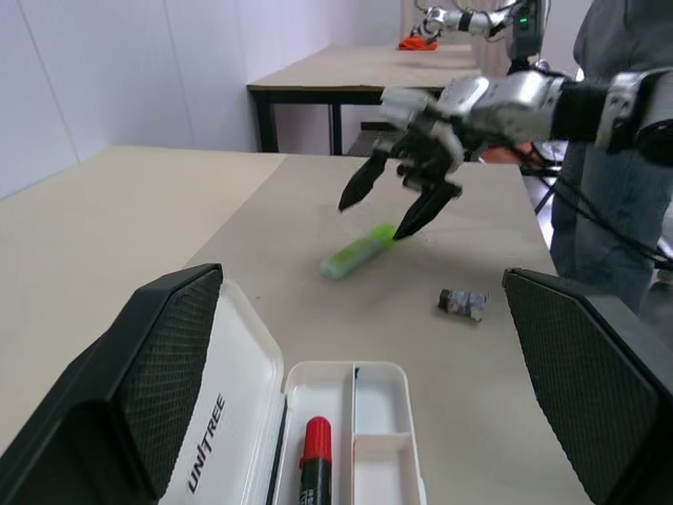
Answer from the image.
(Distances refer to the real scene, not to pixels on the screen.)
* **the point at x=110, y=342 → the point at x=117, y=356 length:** 4 millimeters
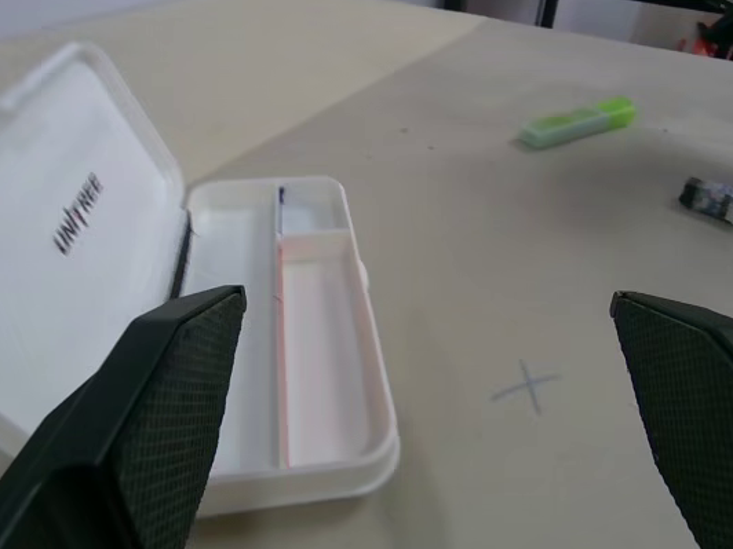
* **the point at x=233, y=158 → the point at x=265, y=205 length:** 74 millimeters
